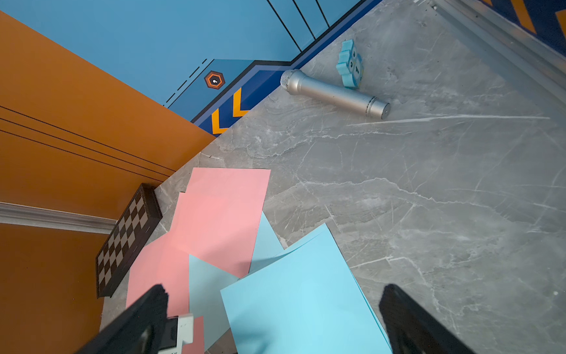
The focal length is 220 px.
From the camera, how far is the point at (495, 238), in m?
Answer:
~0.257 m
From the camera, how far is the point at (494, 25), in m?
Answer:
~0.356 m
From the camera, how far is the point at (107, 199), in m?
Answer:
~0.749 m
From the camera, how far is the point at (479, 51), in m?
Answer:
~0.321 m
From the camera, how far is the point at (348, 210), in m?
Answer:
~0.356 m
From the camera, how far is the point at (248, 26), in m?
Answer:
~0.431 m
